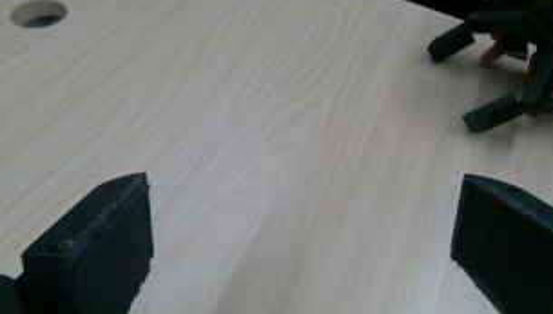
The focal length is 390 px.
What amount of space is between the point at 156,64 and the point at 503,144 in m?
0.305

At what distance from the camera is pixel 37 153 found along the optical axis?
274 mm

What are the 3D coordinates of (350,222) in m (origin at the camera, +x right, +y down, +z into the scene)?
(0.051, 0.045, 0.269)

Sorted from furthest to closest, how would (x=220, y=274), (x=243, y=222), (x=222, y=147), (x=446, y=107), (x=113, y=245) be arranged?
(x=446, y=107)
(x=222, y=147)
(x=243, y=222)
(x=220, y=274)
(x=113, y=245)

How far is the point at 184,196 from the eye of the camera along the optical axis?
0.872 feet

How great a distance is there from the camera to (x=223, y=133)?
1.005 feet

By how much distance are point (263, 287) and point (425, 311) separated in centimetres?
9.9

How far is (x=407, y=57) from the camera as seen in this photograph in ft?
1.303

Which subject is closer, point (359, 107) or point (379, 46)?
point (359, 107)

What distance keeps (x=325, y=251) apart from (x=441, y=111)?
183 mm

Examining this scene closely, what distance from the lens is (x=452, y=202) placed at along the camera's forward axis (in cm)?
29.2

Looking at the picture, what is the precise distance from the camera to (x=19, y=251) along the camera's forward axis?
22.8 cm

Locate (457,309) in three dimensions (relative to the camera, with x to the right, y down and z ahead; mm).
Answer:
(111, 94, 240)

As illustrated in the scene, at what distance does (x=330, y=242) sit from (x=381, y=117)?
13.3 centimetres

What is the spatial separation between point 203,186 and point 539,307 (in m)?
0.225

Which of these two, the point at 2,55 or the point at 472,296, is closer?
the point at 472,296

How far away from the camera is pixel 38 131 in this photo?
0.939ft

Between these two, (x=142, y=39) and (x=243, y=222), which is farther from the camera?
(x=142, y=39)

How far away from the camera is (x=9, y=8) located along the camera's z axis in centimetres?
37.5

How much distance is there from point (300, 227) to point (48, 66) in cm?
25.3

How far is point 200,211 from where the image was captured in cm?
26.0

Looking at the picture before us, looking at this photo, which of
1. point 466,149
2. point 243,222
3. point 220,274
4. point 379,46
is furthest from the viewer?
point 379,46

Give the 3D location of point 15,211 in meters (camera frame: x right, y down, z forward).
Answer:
(-0.166, 0.035, 0.244)
